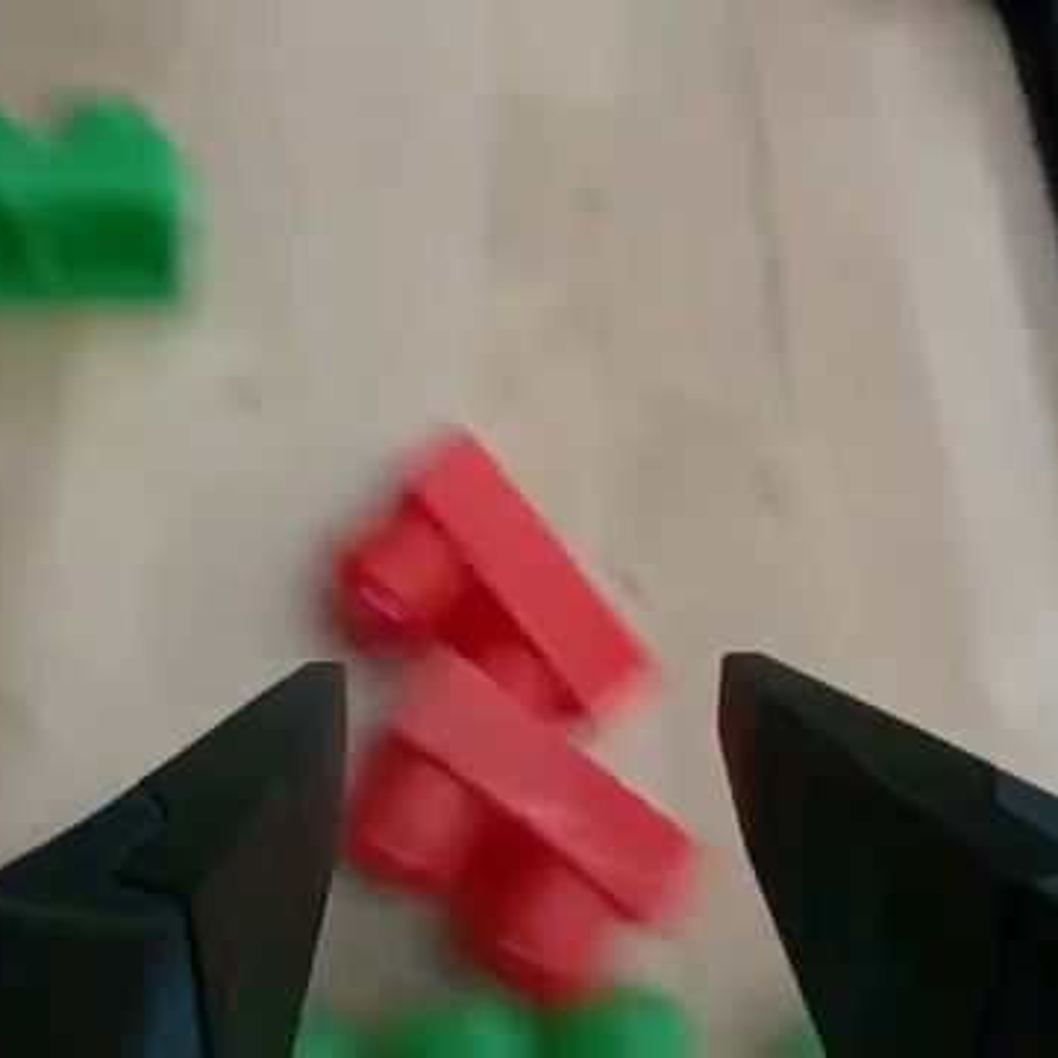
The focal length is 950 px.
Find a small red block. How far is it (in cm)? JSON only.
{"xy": [456, 574], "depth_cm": 18.5}
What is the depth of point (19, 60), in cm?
23.2
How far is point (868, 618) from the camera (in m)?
0.242
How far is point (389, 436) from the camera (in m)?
0.223
